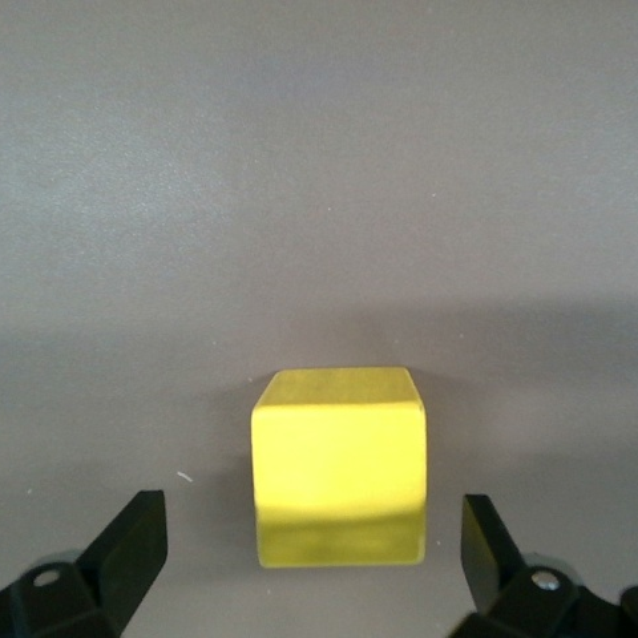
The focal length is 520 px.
Q: From the camera's perspective on the wrist, up or down to point at the block at column 339, row 465?
A: Up.
